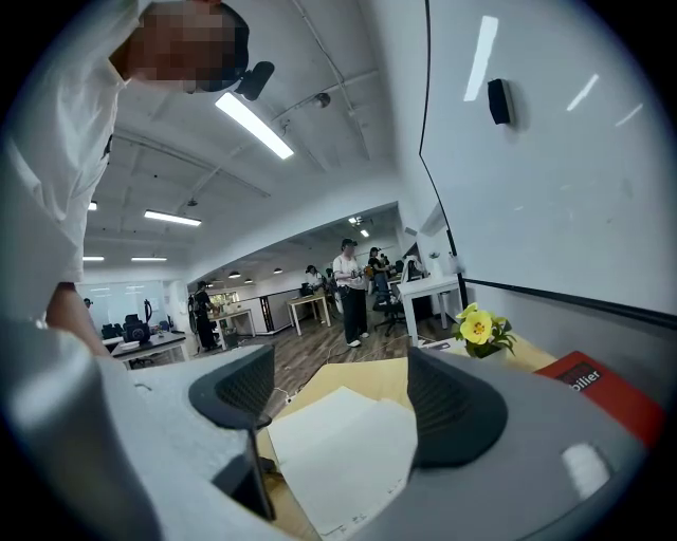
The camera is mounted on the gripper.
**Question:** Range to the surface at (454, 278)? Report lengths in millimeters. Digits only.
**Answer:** 1380

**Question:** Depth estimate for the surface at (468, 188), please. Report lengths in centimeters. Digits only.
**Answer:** 52.8

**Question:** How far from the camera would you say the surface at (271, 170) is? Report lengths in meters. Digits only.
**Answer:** 2.883

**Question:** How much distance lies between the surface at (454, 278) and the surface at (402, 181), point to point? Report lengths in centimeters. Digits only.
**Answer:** 199.2

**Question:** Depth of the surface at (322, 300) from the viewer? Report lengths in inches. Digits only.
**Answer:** 160.6

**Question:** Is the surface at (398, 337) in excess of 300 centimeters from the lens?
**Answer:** no

